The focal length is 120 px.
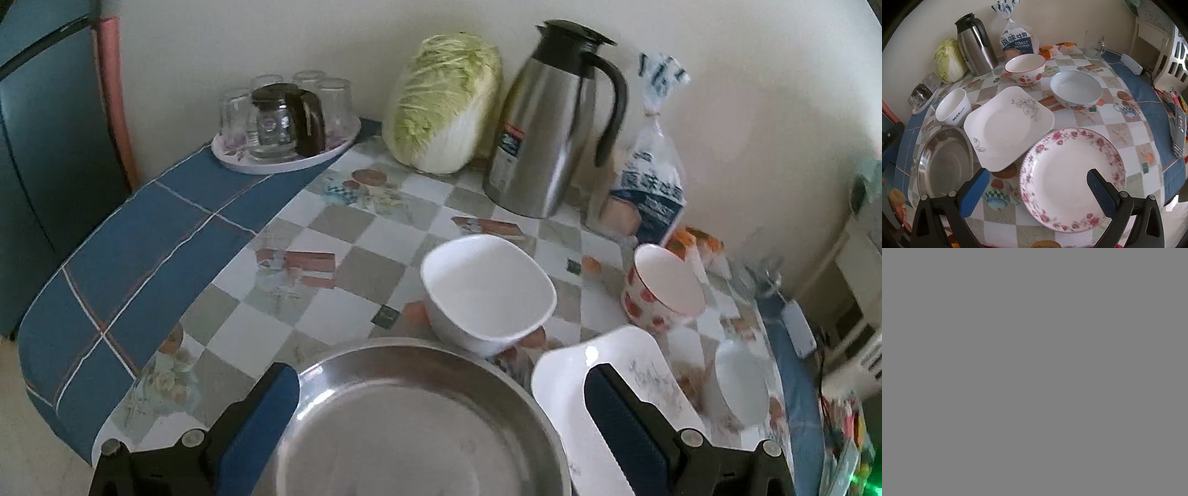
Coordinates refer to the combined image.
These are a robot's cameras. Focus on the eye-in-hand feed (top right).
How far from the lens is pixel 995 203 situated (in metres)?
0.181

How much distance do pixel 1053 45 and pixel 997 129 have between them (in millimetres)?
387

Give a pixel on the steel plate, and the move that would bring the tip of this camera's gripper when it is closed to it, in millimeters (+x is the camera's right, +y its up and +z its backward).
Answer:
(945, 162), offset (-240, -37, -102)

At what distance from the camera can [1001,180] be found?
0.662ft

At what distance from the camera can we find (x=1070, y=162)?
20.0 centimetres

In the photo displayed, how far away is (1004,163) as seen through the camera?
7.60 inches

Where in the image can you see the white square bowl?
(953, 109)

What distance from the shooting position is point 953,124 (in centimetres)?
24.9

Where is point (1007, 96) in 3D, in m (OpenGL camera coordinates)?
(-0.072, 0.094, -0.274)

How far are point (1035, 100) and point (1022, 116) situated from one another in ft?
0.147

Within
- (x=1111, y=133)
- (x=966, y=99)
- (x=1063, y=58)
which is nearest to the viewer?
(x=1111, y=133)

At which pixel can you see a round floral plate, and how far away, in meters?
(1071, 179), 0.186 meters

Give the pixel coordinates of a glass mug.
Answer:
[1094, 45]

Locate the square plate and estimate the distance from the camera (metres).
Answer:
(1008, 126), 0.251 metres

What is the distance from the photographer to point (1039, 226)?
154 mm

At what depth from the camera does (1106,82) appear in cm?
29.5

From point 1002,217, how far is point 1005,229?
0.025 m

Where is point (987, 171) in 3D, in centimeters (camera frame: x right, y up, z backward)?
(-4.6, -3.4, -9.7)

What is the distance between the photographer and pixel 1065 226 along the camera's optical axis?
5.33 inches

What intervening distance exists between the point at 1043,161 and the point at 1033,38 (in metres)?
0.392

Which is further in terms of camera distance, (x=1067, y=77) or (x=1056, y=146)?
(x=1067, y=77)

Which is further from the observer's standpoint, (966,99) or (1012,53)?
(1012,53)

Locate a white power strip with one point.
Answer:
[1131,64]
